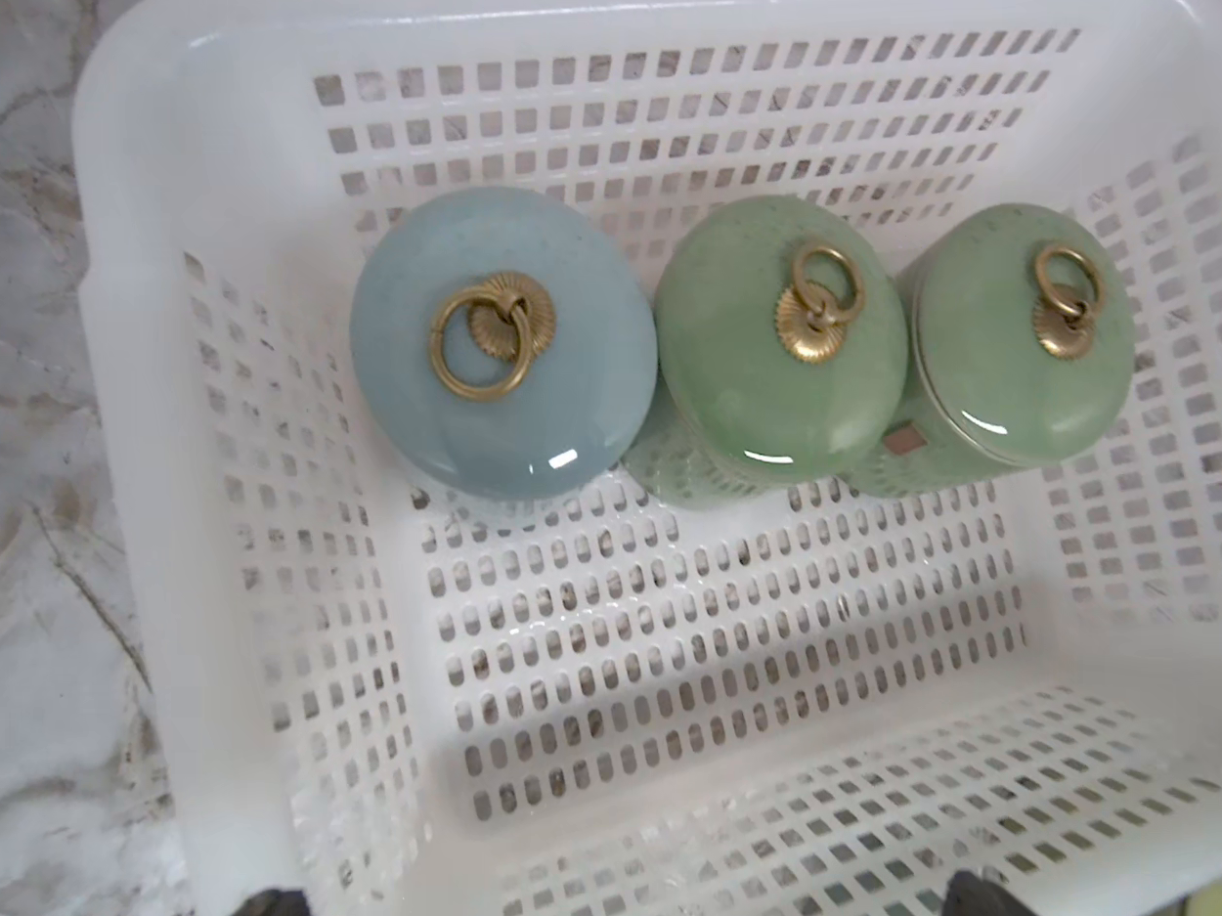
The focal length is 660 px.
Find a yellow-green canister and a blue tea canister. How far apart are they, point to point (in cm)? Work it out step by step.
Yellow-green canister: pixel (780, 320), depth ≈ 17.8 cm
Blue tea canister: pixel (506, 361), depth ≈ 16.0 cm
Offset across the image ≈ 7.2 cm
Depth offset = 17.8 − 16.0 = 1.8 cm
Total distance = √(offset across the image² + depth offset²) = √(7.2² + 1.8²) = 7.4 cm
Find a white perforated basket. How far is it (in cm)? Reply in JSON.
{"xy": [624, 756], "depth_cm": 25.5}
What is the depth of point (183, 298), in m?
0.153
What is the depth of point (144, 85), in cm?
14.6
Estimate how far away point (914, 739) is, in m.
0.267
